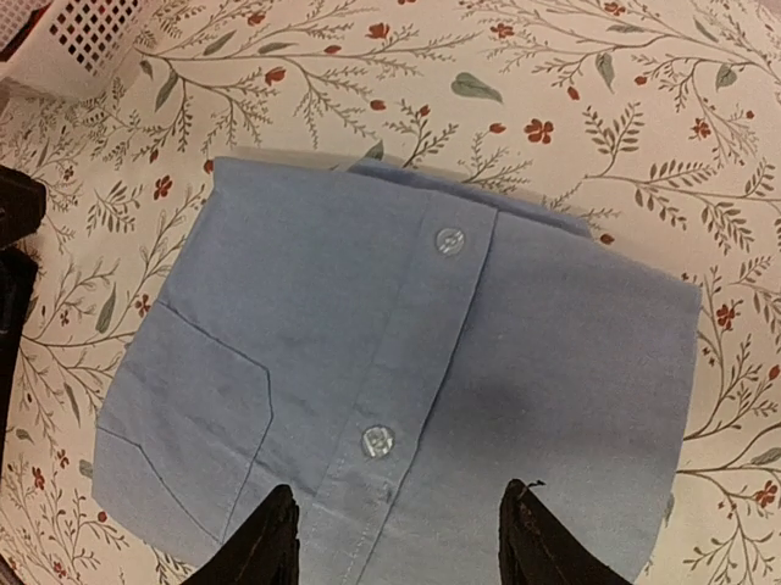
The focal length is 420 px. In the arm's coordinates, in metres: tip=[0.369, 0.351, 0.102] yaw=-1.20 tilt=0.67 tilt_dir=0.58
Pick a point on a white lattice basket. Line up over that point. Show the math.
White lattice basket: pixel (75, 49)
Spot straight below the gripper: (422, 459)
Error right in the picture ≈ -0.253 m
Error up in the picture ≈ 0.268 m
Picture right, in the arm's axes = (cos(yaw), sin(yaw)) = (cos(-1.20), sin(-1.20)) = (0.362, -0.932)
Picture up, in the arm's axes = (-sin(yaw), cos(yaw)) = (0.932, 0.362)
Move = error right × picture right + error up × picture up = -0.253 × (0.362, -0.932) + 0.268 × (0.932, 0.362) = (0.158, 0.333) m
Goal = tip + move = (0.369, 0.351) + (0.158, 0.333) = (0.527, 0.684) m
Length of the move = √(0.158² + 0.333²) = 0.369 m
Lined up to begin with (within 0.02 m)? 0.369 ≥ 0.02, so no
